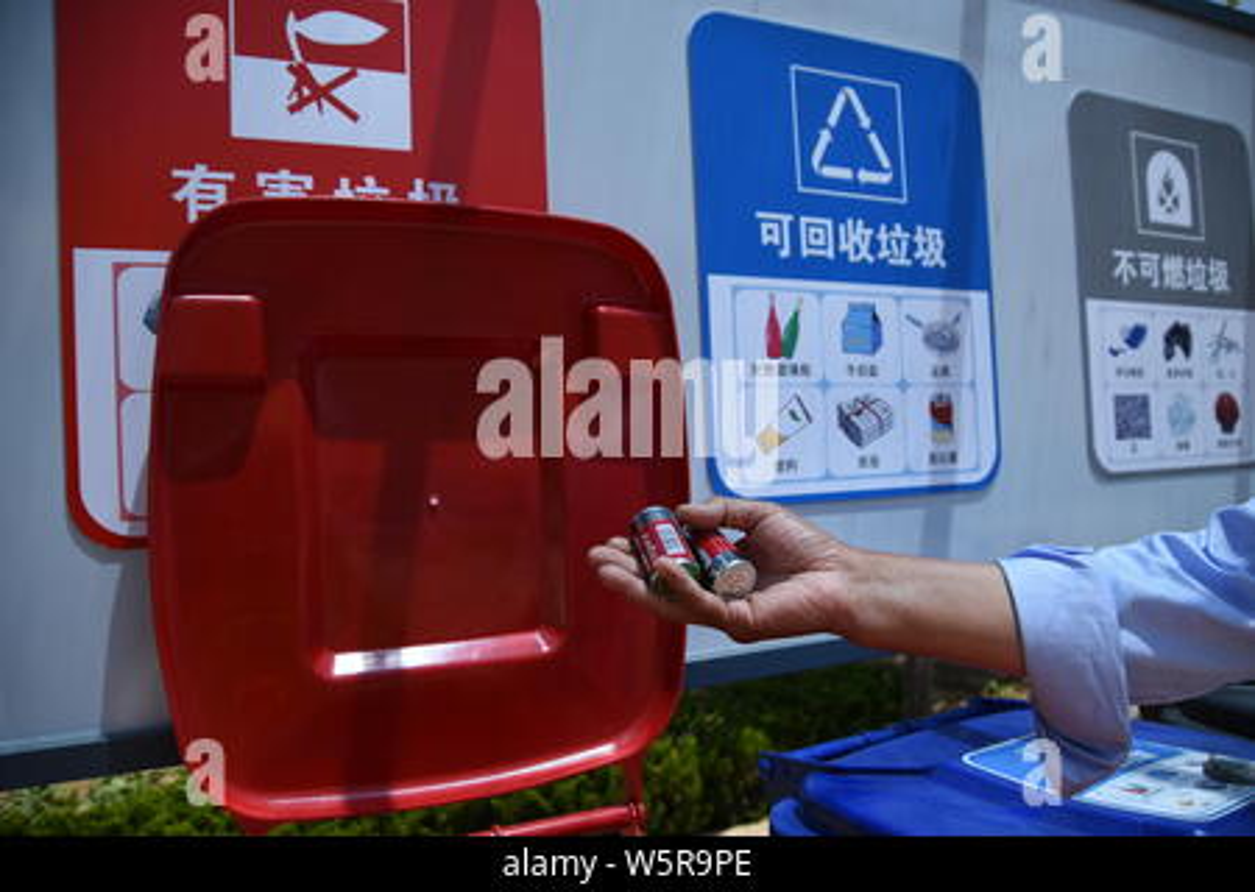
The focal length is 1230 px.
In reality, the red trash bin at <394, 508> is 1.8 ft wide.
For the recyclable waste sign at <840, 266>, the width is 1.1 ft.
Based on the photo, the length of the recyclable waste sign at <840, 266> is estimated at 1.7 ft.
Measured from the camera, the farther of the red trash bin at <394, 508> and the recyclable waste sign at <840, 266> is the recyclable waste sign.
